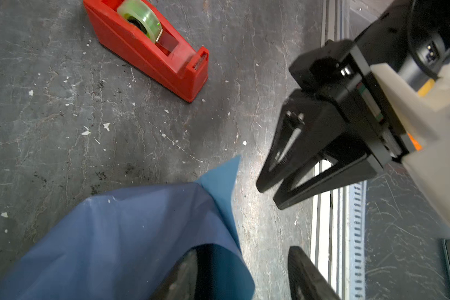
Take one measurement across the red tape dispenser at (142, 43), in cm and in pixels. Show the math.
Actual span ≈ 7.7 cm
Edge pixels: (130, 63), (162, 15)
Apparent span = sqrt((162 - 130)^2 + (63 - 15)^2) = 58 px
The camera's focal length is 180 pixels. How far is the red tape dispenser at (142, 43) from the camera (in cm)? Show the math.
Distance = focal length * actual span / apparent span = 180 * 7.7 / 58 = 23.9 cm
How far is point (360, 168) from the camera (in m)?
0.133
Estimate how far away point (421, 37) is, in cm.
11.9
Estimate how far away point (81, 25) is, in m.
0.270
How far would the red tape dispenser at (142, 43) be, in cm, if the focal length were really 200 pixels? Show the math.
Distance = focal length * actual span / apparent span = 200 * 7.7 / 58 = 26.6 cm
